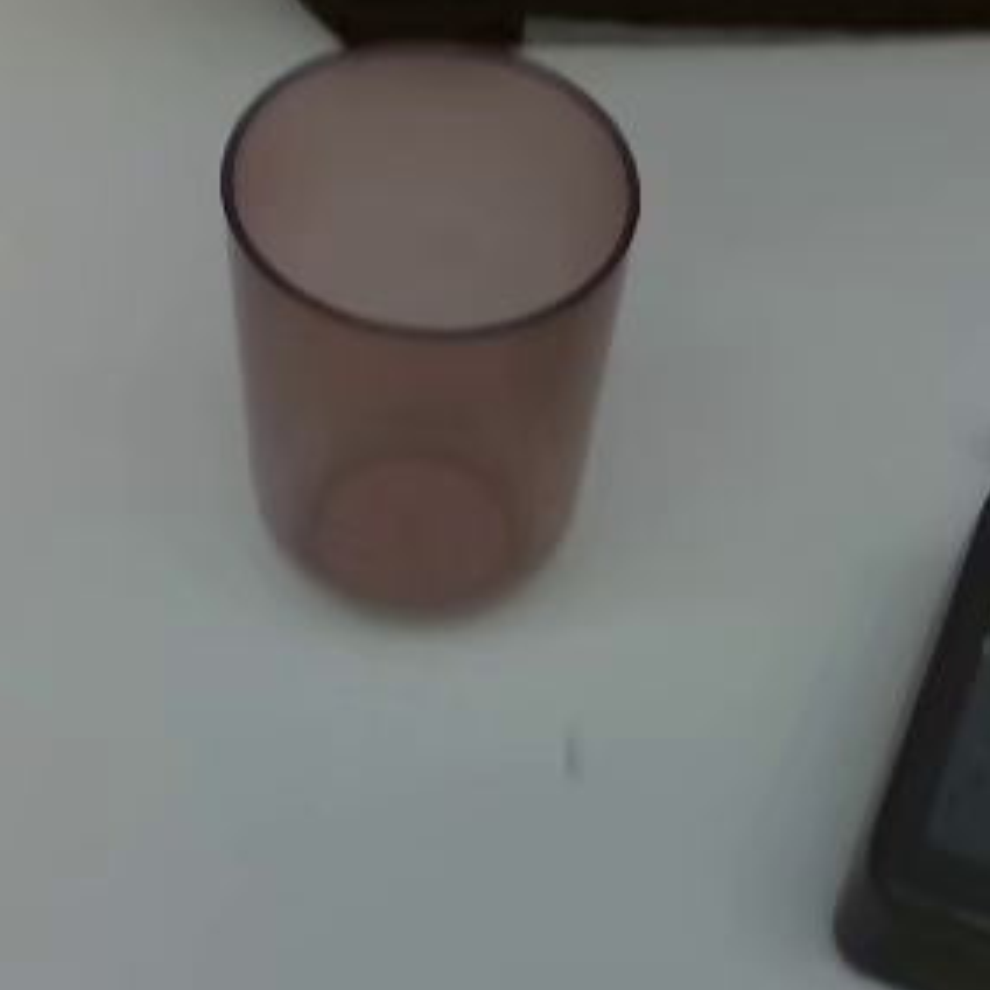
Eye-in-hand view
Tell me how wide the cup @ (435, 201) is.
6.3cm

Please tell me the depth of the cup @ (435, 201) as seen from the camera.
39.2cm

Give me the longest visible dimension of the cup @ (435, 201).
10.5cm

